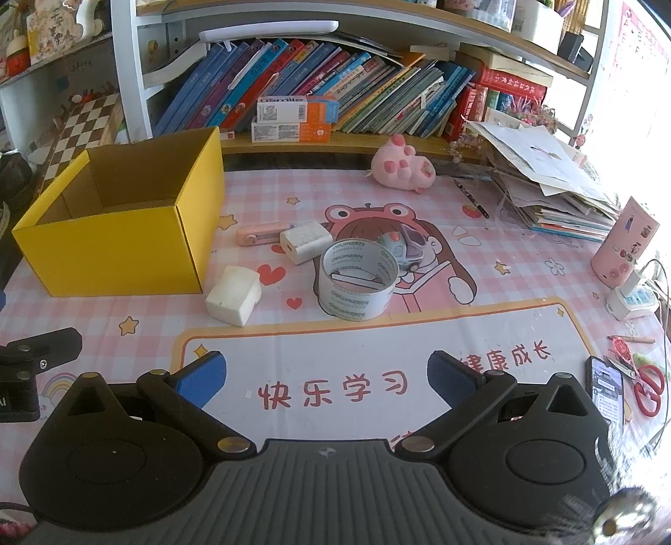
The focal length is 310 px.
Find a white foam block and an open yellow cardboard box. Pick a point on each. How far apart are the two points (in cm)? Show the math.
White foam block: pixel (234, 295), depth: about 29.6 cm
Open yellow cardboard box: pixel (126, 248), depth: about 27.1 cm
Offset in the image plane: about 12.2 cm
Depth offset = 29.6 - 27.1 = 2.5 cm
Total distance = sqrt(offset in the image plane^2 + depth offset^2) = sqrt(12.2^2 + 2.5^2) = 12.5 cm
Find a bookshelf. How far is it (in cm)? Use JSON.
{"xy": [335, 84], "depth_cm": 50.9}
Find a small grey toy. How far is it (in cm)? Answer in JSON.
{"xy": [399, 248], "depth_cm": 35.6}
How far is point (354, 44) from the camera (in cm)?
45.4
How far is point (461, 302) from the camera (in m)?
0.351
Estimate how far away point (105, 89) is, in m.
0.511
